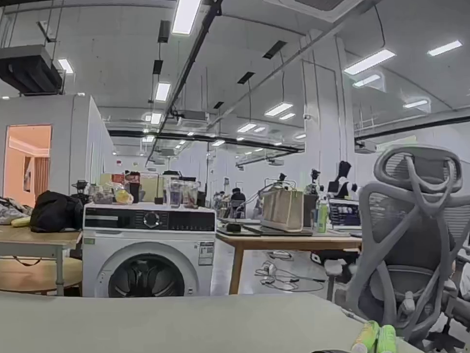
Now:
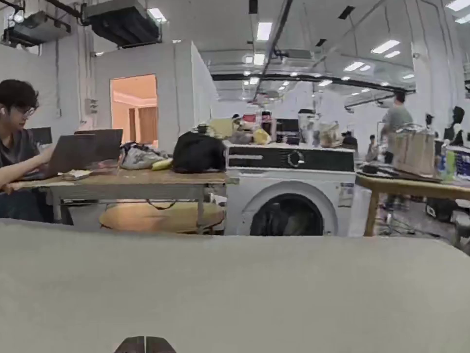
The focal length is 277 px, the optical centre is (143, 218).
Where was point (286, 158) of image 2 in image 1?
[143, 219]
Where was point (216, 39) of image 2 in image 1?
[118, 95]
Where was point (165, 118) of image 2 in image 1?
[56, 170]
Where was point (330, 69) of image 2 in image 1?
[225, 130]
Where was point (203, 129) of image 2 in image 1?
[82, 185]
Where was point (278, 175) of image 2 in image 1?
[135, 235]
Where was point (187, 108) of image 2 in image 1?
[79, 161]
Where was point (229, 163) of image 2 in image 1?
[85, 223]
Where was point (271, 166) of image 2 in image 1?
[128, 227]
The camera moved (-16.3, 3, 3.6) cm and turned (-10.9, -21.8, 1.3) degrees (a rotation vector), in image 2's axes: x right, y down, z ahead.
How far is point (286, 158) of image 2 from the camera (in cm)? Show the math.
In image 1: (143, 219)
Lens distortion: too large to triangulate
Depth ≈ 103.9 cm
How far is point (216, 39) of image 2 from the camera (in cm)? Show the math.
In image 1: (118, 95)
Lens distortion: too large to triangulate
Depth ≈ 650.8 cm
